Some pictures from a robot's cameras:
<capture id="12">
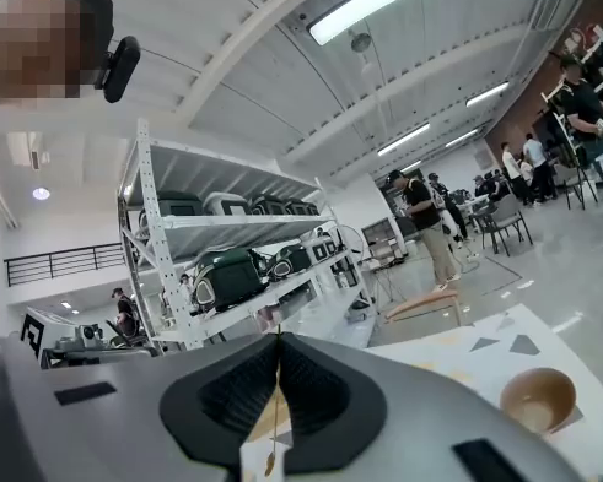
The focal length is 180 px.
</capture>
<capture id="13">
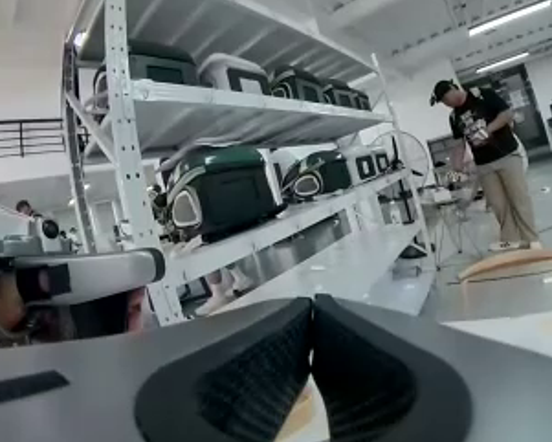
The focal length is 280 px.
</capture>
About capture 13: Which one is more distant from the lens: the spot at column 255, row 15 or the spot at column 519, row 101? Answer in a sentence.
The more distant is the spot at column 519, row 101.
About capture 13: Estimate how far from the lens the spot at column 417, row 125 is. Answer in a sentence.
Its depth is about 429 centimeters.
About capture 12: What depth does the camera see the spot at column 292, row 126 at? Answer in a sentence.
It's 247 centimeters away.
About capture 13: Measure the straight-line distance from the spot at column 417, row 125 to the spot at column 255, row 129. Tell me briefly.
Around 416 centimeters.
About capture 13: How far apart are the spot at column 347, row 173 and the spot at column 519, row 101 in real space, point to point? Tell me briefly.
475 centimeters
